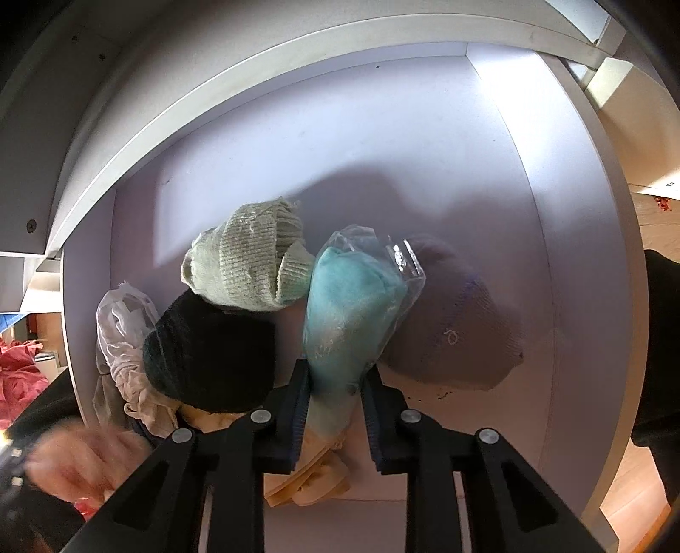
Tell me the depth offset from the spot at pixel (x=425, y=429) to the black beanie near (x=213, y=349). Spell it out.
Seven centimetres
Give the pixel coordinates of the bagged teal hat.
(x=352, y=306)
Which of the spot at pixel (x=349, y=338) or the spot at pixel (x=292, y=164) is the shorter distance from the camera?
The spot at pixel (x=349, y=338)
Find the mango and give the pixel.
Not found
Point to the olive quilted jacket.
No olive quilted jacket visible
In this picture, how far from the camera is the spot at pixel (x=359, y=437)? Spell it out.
Fifteen centimetres
